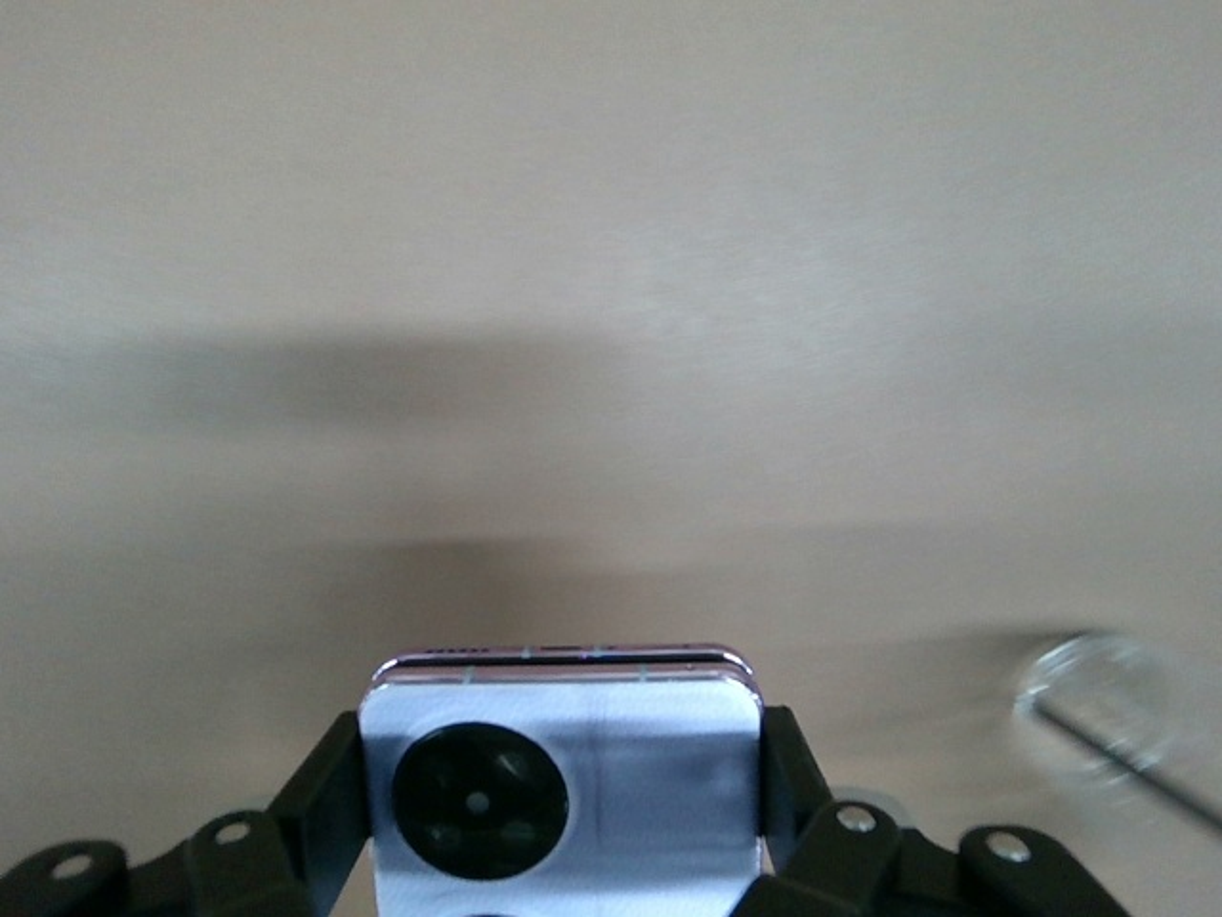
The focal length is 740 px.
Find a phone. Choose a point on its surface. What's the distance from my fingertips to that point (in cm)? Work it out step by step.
Where the fingertips would meet: at (567, 730), depth ≈ 16.4 cm
Phone: at (575, 782), depth ≈ 13.3 cm
Forward = object depth − fingertip depth = 13.3 − 16.4 = -3.1 cm
Right of the fingertips ≈ 0.4 cm
Down from the fingertips ≈ -0.2 cm
Total distance = √(forward² + right² + down²) = √((-3.1)² + 0.4² + (-0.2)²) = 3.1 cm
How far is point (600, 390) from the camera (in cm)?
25.4
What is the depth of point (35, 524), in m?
0.252
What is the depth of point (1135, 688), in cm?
28.2
